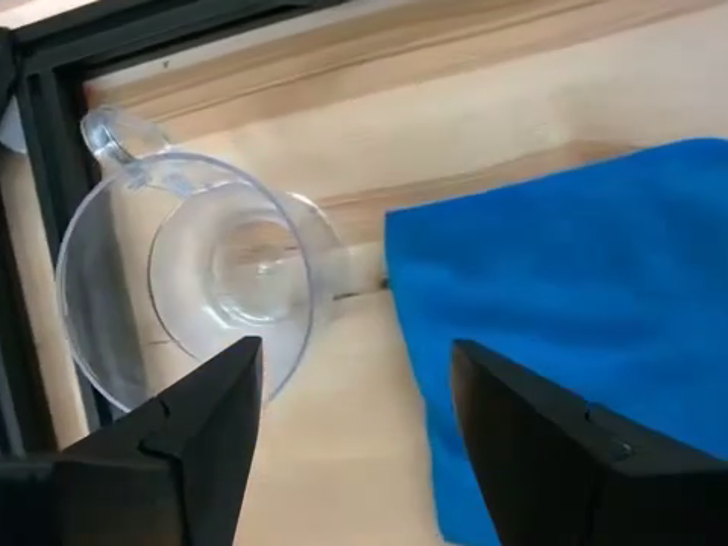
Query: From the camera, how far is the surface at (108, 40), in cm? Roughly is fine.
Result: 19 cm.
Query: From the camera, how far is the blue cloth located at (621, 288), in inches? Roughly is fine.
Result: Roughly 7 in.
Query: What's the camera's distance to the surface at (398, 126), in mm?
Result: About 190 mm from the camera.
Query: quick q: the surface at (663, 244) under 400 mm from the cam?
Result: Yes
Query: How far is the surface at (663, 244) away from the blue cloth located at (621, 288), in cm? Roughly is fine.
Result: 2 cm or so.
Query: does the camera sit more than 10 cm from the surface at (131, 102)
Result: Yes
